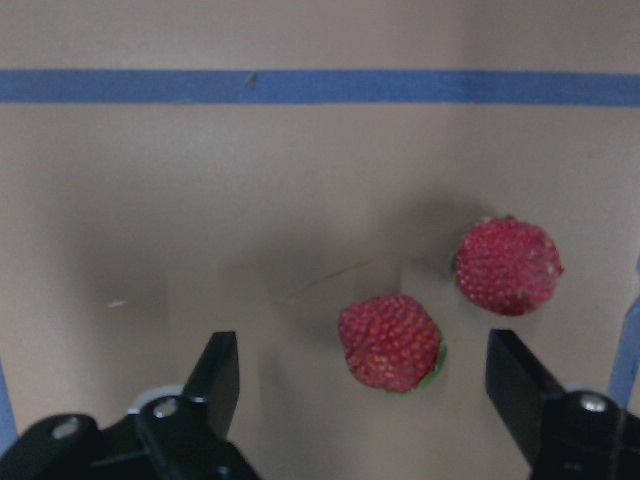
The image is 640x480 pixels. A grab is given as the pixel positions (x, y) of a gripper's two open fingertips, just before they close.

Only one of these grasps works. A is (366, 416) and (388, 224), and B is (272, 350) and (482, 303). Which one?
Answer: A

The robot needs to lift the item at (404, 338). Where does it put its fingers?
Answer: [[383, 398], [393, 250]]

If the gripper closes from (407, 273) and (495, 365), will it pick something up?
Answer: No

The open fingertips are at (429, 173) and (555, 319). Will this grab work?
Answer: Yes

